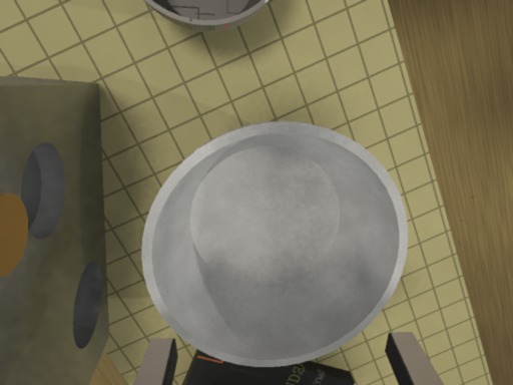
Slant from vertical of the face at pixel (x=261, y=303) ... 25°
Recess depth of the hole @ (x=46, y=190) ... 1.0 cm
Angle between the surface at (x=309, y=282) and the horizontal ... 62°
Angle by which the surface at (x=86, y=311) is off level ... 46°
